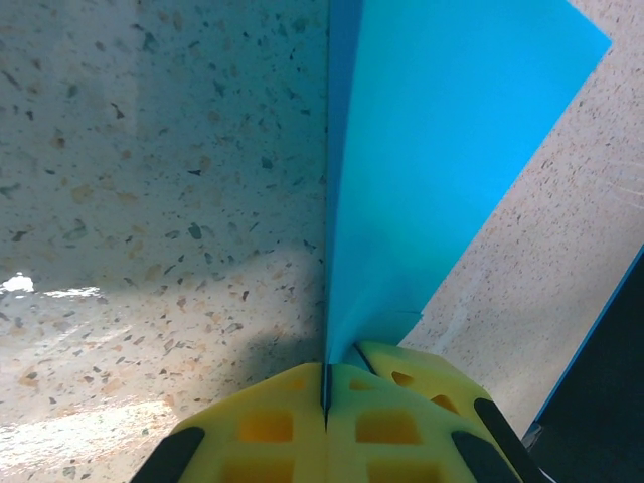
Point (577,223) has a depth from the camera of 0.294 m.
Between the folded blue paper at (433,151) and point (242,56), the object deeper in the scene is the folded blue paper at (433,151).
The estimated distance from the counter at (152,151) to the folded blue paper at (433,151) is 0.097 m.
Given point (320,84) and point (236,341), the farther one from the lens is point (236,341).
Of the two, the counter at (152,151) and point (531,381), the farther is point (531,381).
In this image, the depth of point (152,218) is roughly 0.095 m.
